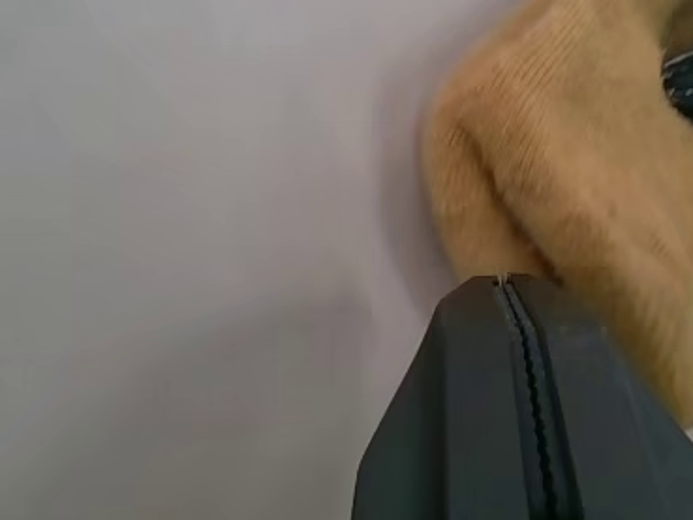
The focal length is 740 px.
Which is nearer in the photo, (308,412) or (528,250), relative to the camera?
(308,412)

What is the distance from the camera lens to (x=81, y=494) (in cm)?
8.0

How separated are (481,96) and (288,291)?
51 mm

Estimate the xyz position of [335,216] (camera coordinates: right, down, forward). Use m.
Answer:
(-0.001, -0.007, 0.112)

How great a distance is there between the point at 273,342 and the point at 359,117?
0.135 ft

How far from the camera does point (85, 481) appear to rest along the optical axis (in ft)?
0.263

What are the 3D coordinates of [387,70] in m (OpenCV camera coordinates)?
(0.007, -0.033, 0.127)

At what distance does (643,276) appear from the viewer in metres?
0.119

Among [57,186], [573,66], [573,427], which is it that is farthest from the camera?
[573,66]

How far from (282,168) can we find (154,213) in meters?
0.022

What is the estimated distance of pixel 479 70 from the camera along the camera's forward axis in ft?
0.432

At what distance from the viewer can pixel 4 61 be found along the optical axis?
0.083m

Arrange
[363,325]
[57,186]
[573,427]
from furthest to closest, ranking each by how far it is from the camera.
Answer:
[363,325] > [57,186] > [573,427]

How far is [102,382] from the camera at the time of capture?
8.3 centimetres

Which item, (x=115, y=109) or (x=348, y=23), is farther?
(x=348, y=23)

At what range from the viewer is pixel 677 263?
5.28 inches

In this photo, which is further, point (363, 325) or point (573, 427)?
point (363, 325)

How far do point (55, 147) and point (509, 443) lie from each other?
0.190ft

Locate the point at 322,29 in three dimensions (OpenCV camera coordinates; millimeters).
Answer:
(-4, -37, 119)

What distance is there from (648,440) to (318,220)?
0.059 metres

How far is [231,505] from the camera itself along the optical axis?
90 millimetres

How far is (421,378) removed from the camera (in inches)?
3.04

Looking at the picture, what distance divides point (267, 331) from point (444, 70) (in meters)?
0.065
